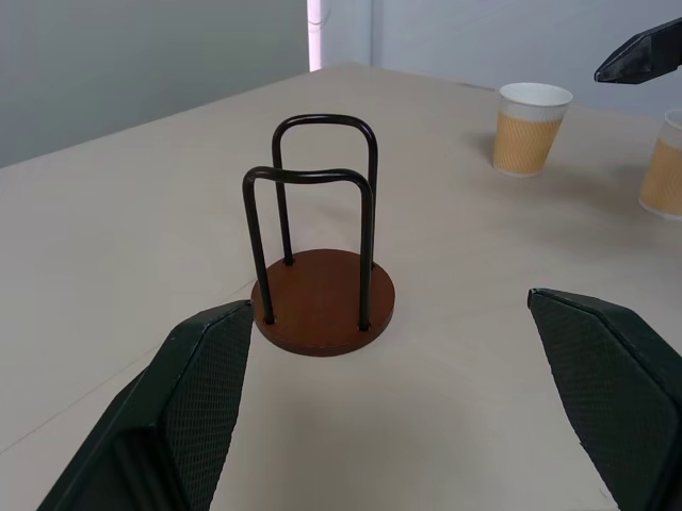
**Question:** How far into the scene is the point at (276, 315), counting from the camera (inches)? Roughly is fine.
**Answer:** 11 in.

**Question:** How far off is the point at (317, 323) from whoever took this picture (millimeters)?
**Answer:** 278 mm.

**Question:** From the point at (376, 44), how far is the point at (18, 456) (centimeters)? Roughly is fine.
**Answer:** 94 cm.

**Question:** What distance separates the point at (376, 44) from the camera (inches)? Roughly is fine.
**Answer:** 36 in.

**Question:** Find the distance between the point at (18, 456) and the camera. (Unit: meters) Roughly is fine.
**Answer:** 0.22 m.

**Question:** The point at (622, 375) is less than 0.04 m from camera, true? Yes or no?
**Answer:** No.

